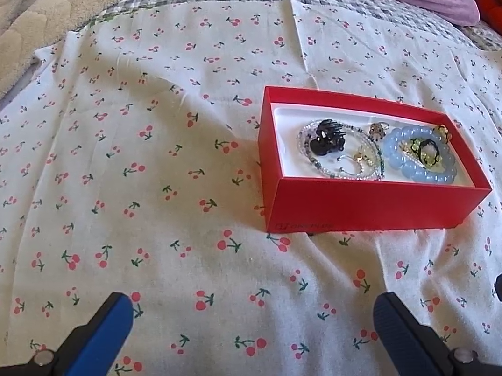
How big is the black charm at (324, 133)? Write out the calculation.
Actual size ≈ 2.3 cm
Opposite edges: (321, 120), (330, 152)
Size in the image = √((330 - 321)² + (152 - 120)²) = 33 px
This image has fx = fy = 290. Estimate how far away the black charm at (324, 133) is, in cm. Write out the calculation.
Distance = focal length · actual size / size in the image = 290 · 2.3 / 33 = 20.2 cm
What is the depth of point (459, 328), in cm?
16.7
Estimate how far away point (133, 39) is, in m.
0.302
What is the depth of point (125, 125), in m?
0.243
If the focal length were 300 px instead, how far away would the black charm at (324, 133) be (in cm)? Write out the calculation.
Distance = focal length · actual size / size in the image = 300 · 2.3 / 33 = 20.9 cm
